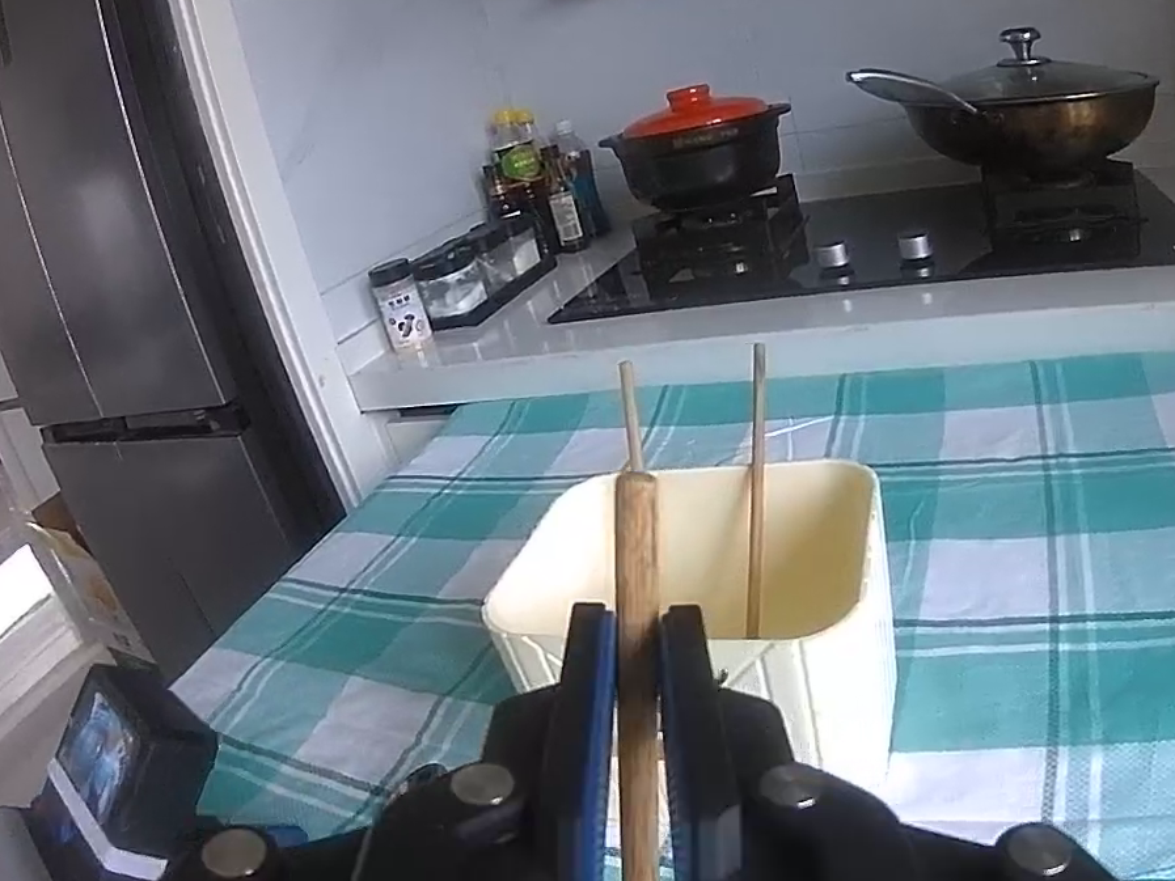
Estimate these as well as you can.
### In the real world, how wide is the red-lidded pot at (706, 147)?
Around 20.2 centimetres across.

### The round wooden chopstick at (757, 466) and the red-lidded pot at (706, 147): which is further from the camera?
That would be the red-lidded pot.

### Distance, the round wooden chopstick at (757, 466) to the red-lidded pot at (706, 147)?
Close to 64.1 centimetres.

